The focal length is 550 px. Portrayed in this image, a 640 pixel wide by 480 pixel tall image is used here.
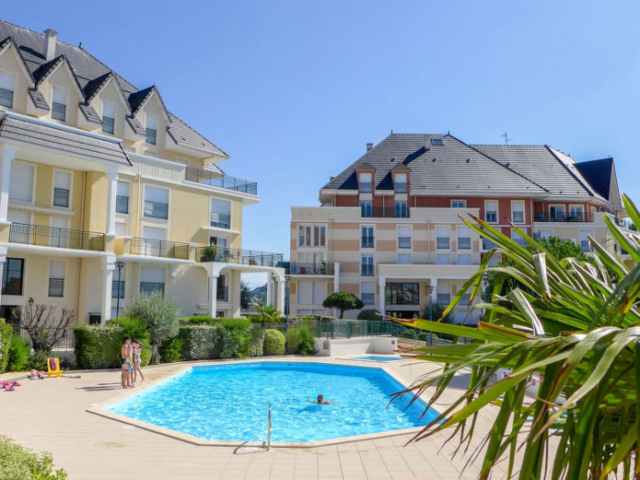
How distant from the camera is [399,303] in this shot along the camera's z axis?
43.5 metres

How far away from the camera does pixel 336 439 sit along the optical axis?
1034 centimetres

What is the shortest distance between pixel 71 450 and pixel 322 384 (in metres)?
12.0

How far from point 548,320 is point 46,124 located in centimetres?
2545

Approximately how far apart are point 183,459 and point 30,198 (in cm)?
2042

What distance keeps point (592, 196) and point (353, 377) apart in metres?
36.3

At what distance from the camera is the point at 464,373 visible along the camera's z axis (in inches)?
811

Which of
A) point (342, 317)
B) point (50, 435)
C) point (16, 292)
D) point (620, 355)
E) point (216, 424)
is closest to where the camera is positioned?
point (620, 355)

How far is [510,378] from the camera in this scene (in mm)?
1893

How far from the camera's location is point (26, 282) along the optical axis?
25.0 m

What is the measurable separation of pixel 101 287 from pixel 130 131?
8.92 metres

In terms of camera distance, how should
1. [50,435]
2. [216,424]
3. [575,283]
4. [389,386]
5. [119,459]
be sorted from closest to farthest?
1. [575,283]
2. [119,459]
3. [50,435]
4. [216,424]
5. [389,386]

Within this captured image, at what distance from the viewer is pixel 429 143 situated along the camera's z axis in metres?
52.5

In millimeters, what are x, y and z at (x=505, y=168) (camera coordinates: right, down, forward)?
(16916, -6516, 50219)

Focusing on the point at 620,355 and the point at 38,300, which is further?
the point at 38,300

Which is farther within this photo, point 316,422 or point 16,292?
point 16,292

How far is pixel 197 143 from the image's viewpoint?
3450 centimetres

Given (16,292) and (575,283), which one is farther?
(16,292)

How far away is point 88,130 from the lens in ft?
93.5

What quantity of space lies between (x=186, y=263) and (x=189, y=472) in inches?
936

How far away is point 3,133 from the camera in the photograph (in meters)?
21.9

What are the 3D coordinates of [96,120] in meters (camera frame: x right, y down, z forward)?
(-11.58, -6.21, 28.48)

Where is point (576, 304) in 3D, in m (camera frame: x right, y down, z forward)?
(1.33, 0.34, 2.84)
